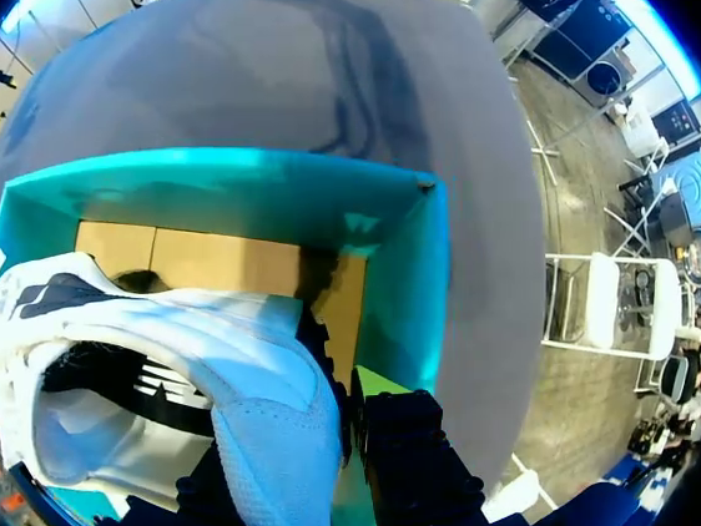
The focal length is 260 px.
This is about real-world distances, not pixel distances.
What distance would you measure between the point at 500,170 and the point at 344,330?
27.0cm

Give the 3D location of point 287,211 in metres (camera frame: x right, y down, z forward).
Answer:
(-0.036, -0.030, 0.148)

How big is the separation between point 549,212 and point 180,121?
1.702 metres

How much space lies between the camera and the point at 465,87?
296mm

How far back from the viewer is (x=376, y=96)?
27.0cm

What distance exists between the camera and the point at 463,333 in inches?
9.66

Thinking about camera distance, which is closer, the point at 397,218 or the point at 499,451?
the point at 397,218

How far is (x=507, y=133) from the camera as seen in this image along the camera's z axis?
0.964ft

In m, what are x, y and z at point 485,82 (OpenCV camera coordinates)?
(0.222, -0.286, 0.307)

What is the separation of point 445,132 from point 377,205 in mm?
222

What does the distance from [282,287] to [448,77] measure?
14.23 inches

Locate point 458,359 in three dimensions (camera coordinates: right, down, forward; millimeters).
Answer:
(112, 98, 241)

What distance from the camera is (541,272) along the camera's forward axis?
27.2cm

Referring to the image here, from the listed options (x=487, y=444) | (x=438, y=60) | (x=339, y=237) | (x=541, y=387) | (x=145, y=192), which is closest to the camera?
(x=145, y=192)

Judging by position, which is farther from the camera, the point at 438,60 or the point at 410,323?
the point at 438,60

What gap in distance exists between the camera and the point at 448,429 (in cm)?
22.9

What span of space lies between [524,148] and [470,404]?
34.5cm

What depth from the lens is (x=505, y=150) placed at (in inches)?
11.33

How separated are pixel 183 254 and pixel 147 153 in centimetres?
14.5

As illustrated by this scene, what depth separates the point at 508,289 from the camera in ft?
0.853

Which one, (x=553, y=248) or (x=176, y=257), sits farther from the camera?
(x=553, y=248)

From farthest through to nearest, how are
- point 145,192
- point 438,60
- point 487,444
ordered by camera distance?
point 438,60
point 487,444
point 145,192

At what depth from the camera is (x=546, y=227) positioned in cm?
119.6
